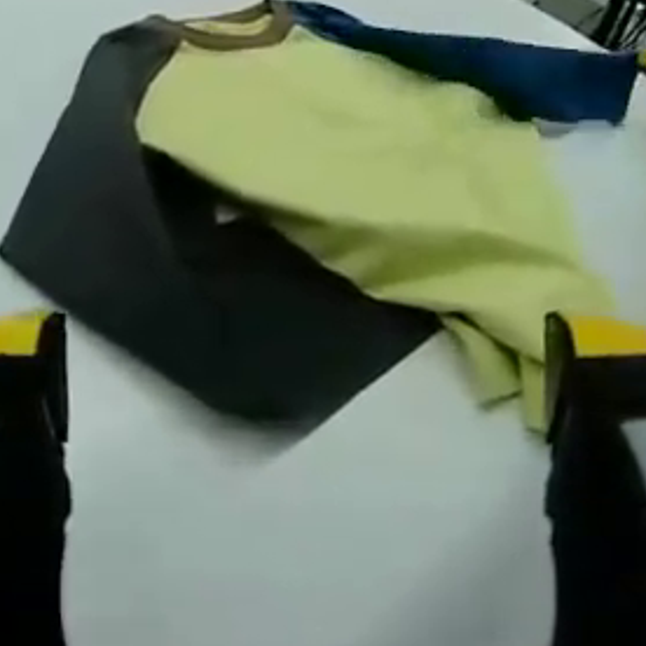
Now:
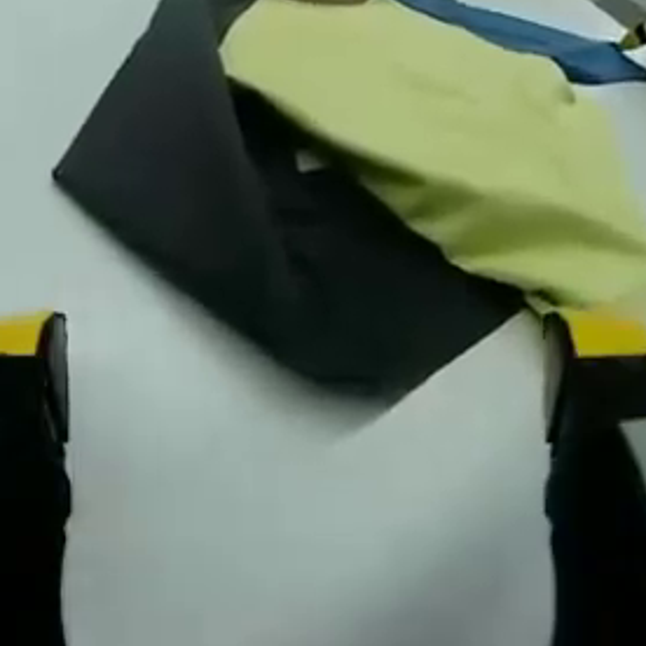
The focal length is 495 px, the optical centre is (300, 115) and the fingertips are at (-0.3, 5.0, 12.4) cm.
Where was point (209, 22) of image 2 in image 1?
[126, 89]
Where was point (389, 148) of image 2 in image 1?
[300, 195]
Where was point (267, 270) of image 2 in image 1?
[183, 316]
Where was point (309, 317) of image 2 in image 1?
[223, 356]
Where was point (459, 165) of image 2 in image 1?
[374, 201]
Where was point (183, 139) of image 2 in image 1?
[103, 205]
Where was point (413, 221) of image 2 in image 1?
[326, 259]
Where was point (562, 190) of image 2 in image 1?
[480, 213]
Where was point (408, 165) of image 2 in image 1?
[316, 210]
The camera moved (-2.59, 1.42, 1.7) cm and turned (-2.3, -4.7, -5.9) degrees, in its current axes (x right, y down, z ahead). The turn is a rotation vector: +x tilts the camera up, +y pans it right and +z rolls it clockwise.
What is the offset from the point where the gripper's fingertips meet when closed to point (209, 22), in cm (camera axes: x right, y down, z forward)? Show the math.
Same point in image 1: (126, 89)
Lens distortion: too large to triangulate
Depth by eye: about 28.0 cm
Right of the camera: about -5.3 cm
Down from the camera: about -5.4 cm
From the fingertips = (right, down, depth) - fingertips = (-5.3, -5.4, 28.0) - (-0.3, 5.0, 12.4) = (-5.0, -10.4, 15.6) cm
Is that point where the fingertips would close? no
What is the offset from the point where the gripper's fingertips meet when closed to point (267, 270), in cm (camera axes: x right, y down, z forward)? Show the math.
Same point in image 1: (183, 316)
Lens distortion: too large to triangulate
Depth by eye: about 16.7 cm
Right of the camera: about -1.1 cm
Down from the camera: about 5.4 cm
From the fingertips = (right, down, depth) - fingertips = (-1.1, 5.4, 16.7) - (-0.3, 5.0, 12.4) = (-0.8, 0.4, 4.3) cm
Is that point where the fingertips would close? no
